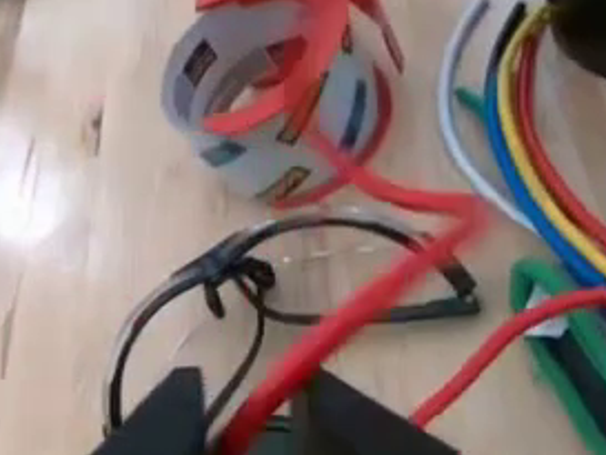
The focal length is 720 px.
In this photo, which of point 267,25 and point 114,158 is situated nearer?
point 267,25

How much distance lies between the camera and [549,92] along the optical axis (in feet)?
0.979

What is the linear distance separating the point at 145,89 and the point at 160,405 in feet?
1.131

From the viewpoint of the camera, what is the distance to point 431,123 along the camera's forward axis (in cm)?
31.2

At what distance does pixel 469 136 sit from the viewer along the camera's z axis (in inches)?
11.85

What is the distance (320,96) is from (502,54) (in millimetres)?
82

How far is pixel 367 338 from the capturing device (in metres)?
0.268

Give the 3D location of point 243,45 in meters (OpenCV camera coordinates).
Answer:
(-0.029, -0.084, 0.338)

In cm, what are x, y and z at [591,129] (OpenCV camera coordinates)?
(10.1, -3.4, 28.2)

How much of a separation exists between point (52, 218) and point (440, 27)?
216mm

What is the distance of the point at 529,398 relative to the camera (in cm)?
23.6

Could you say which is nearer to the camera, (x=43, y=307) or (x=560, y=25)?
(x=560, y=25)

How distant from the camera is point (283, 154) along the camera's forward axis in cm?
29.0

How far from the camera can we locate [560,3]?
0.284 m

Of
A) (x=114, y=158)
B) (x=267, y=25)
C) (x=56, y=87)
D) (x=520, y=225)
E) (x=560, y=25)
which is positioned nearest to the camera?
(x=520, y=225)

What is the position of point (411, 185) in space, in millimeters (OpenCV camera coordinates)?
(41, -16, 299)

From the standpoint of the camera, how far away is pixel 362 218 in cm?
26.1

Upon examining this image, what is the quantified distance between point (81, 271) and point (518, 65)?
8.47 inches

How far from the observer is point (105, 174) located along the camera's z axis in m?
0.380

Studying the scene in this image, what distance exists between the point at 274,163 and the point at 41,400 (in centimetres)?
15.1

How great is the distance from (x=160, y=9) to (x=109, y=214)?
15.2 centimetres

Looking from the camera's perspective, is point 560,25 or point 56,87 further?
point 56,87

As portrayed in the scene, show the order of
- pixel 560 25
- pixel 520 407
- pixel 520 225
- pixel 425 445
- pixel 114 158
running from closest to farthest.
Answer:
pixel 425 445
pixel 520 407
pixel 520 225
pixel 560 25
pixel 114 158
